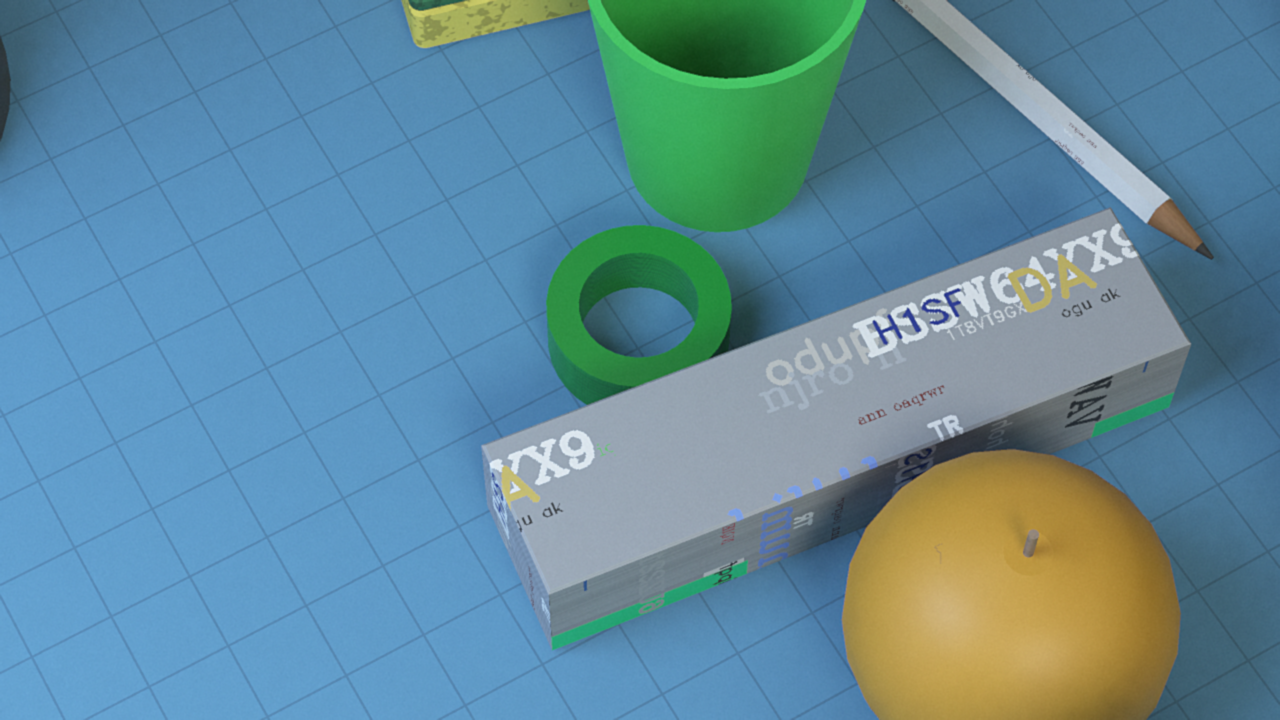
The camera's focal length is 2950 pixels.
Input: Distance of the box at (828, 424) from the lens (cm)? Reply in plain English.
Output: From the lens, the box at (828, 424) is about 74.7 cm away.
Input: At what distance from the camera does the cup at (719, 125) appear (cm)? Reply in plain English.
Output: Measured from the camera, the cup at (719, 125) is 75.3 cm away.
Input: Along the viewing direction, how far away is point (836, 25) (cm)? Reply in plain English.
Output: In camera coordinates, point (836, 25) has a depth of 77.6 cm.
